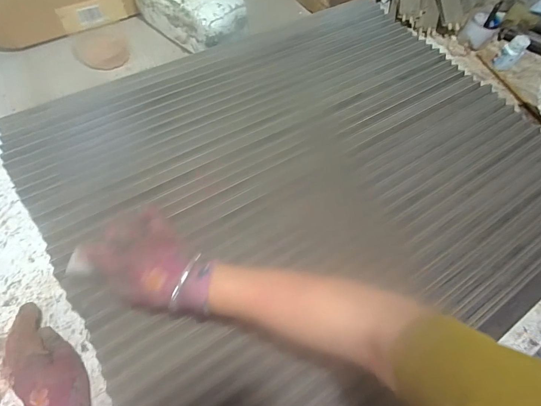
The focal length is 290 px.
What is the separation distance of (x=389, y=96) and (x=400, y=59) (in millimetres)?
128

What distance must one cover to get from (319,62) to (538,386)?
59.4 cm

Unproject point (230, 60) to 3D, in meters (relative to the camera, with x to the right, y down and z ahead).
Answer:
(-0.081, -0.290, 0.588)

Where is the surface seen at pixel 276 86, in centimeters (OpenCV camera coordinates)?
(1.2, -22.6, 56.0)

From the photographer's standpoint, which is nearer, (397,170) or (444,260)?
(444,260)

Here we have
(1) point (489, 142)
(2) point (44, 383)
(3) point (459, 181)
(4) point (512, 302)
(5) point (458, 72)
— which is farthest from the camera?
(5) point (458, 72)

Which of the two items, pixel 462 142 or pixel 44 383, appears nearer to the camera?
pixel 44 383

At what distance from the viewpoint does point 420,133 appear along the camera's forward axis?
1.804ft

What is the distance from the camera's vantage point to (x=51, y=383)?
32.5 cm

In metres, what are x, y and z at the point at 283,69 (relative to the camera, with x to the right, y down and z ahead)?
(0.026, -0.271, 0.585)

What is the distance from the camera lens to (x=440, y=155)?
20.98 inches

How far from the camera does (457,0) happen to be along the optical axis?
82.7 centimetres

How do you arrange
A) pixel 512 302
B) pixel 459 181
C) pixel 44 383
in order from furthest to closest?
pixel 459 181 > pixel 512 302 > pixel 44 383

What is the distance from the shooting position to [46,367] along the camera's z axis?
330 millimetres

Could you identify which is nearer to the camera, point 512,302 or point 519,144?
point 512,302

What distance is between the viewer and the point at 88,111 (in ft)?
1.637

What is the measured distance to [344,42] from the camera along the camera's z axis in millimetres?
642

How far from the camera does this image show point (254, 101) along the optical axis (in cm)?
54.2

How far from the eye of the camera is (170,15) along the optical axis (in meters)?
0.622

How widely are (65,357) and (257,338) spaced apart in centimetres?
23.7

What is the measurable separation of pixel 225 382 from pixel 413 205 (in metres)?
0.381

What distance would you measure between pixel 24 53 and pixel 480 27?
1.143m

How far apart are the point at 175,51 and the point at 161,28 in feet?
0.198
